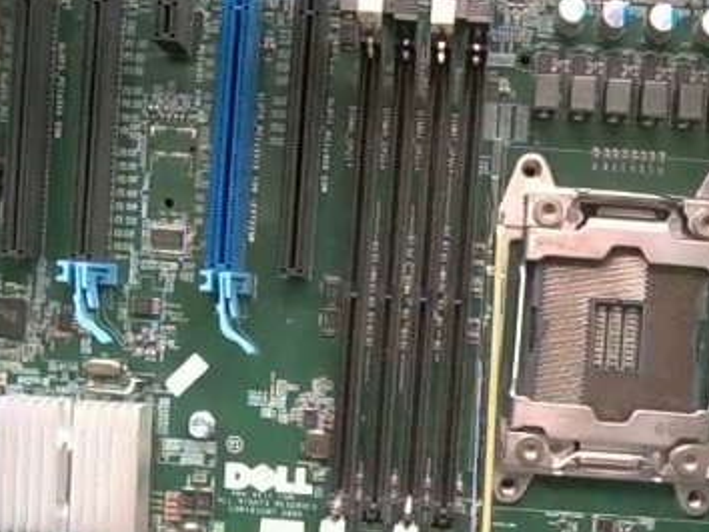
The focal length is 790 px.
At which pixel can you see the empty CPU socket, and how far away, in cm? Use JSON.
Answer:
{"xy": [619, 331], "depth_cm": 22.6}

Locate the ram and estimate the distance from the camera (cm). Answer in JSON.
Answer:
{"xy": [483, 433], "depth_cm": 22.6}

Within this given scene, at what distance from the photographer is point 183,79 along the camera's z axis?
24.7 centimetres

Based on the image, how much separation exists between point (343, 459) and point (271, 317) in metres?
0.05

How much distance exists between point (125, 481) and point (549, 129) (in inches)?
6.38

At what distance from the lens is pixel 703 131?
9.02 inches

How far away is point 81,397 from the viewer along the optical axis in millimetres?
243

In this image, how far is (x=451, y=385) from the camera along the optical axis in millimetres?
229

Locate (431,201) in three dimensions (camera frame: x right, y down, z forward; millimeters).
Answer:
(23, -19, 234)

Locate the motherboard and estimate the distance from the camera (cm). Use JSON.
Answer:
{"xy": [191, 231], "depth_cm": 24.4}

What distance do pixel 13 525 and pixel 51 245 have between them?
8.4 centimetres

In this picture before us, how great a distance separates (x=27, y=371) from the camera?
247mm

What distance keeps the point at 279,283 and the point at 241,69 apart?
6.2 centimetres

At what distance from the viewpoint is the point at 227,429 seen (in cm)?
23.9

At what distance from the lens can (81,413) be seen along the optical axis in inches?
9.22

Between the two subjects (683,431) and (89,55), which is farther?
(89,55)

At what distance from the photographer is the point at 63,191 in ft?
0.81

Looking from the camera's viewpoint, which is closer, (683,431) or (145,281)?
(683,431)

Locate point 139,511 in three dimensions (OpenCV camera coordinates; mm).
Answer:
(-63, 72, 232)
